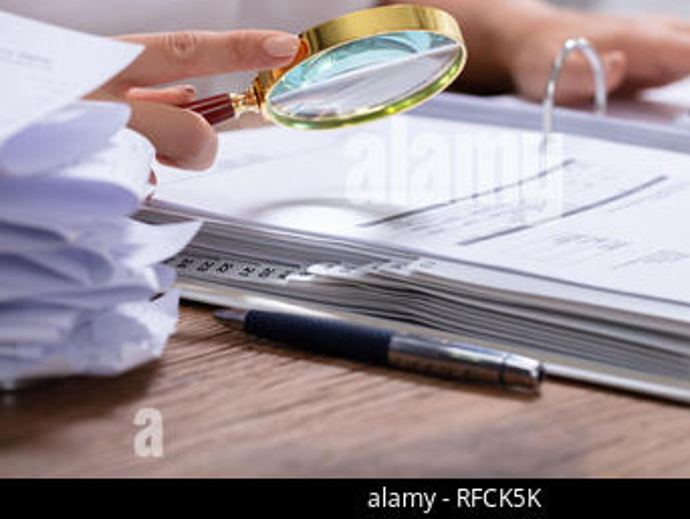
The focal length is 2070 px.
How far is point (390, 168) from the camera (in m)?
0.916
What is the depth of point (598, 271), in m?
0.774
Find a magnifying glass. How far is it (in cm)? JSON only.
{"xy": [354, 71], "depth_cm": 85.7}
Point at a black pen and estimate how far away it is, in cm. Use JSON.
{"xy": [388, 346], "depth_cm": 75.9}
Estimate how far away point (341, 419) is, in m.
0.720
